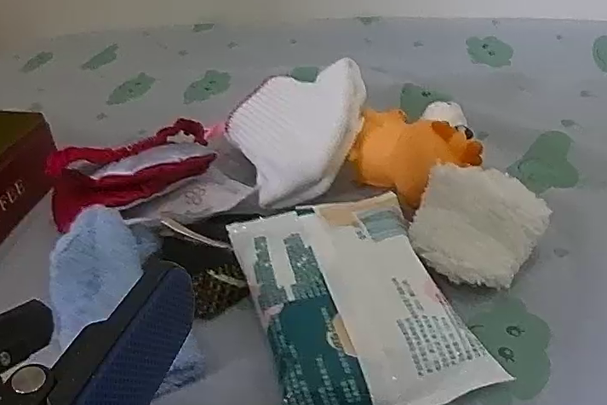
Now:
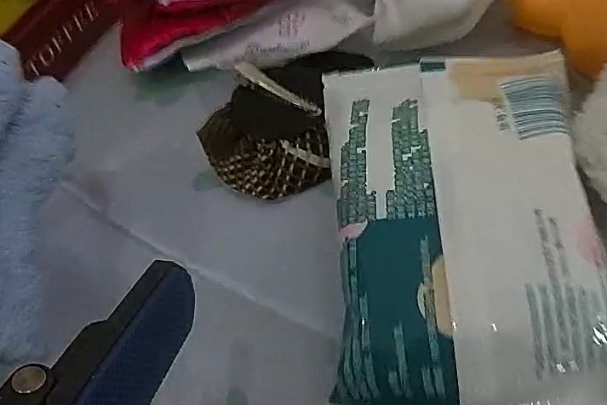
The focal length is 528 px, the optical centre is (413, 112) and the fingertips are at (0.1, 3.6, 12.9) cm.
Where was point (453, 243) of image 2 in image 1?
[344, 304]
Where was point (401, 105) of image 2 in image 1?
[288, 237]
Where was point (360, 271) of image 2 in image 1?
[284, 332]
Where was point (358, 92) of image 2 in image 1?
[256, 232]
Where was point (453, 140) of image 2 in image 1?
[330, 249]
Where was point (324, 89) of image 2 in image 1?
[230, 234]
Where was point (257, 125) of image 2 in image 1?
[186, 261]
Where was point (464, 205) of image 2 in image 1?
[346, 283]
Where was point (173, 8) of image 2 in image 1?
[103, 183]
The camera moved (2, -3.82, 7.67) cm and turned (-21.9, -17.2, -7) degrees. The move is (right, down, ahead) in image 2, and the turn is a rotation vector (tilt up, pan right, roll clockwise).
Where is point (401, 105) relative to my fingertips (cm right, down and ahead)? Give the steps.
In image 1: (288, 237)
Lens distortion: small
Without the rotation = (288, 237) rotated by (21.9, 17.2, 7) degrees = (449, 25)
Disparity in y = 25 − 105 = -80 px
Pixels from centre = 25 − 112 = -87 px
Depth = (focal length × move down − pixels from centre × move ahead) / disparity = (528 × (-3.82) − (-87) × 7.67) / (-80) = (-2016.96 − (-667.29)) / (-80) = -1349.67 / (-80) = 16.9 cm
Right of the camera = (x − centre x) × depth / focal length = (401 − 413) × 16.9 / 528 = -0.4 cm
Down from the camera = (y − centre y) × depth / focal length = (105 − 112) × 16.9 / 528 = -0.2 cm
From the fingertips = (right, down, depth) − fingertips = (-0.4, -0.2, 16.9) − (0.1, 3.6, 12.9) = (-0.5, -3.8, 4.0) cm
Is that point where the fingertips would close? no
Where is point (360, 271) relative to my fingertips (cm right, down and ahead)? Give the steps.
In image 1: (284, 332)
Lens distortion: too large to triangulate
Depth ≈ 13.6 cm
Right of the camera = (x − centre x) × depth / focal length = (360 − 413) × 13.6 / 528 = -1.4 cm
Down from the camera = (y − centre y) × depth / focal length = (271 − 112) × 13.6 / 528 = 4.1 cm
From the fingertips = (right, down, depth) − fingertips = (-1.4, 4.1, 13.6) − (0.1, 3.6, 12.9) = (-1.5, 0.5, 0.7) cm
Is that point where the fingertips would close? maybe
